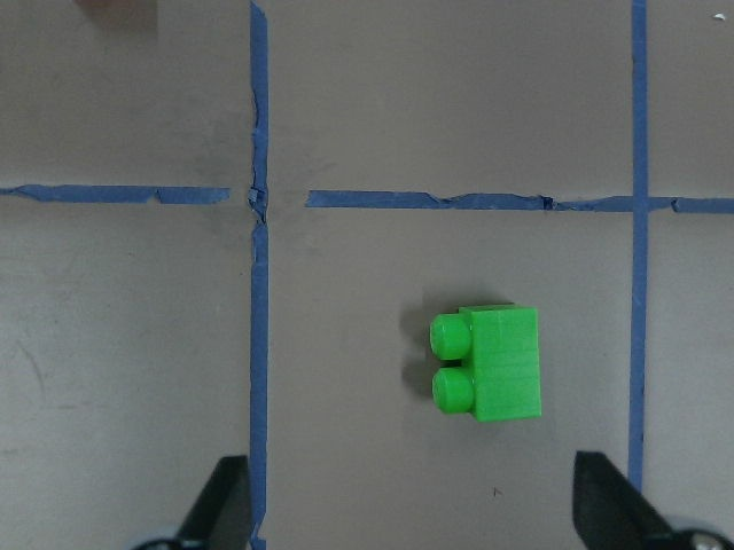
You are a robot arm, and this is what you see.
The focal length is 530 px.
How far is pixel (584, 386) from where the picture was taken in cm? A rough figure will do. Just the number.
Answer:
34
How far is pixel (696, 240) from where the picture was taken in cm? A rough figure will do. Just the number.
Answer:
34
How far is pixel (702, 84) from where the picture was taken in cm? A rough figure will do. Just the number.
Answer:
34
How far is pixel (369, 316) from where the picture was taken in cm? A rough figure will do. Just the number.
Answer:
32
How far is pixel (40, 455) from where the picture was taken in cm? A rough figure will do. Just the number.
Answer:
31
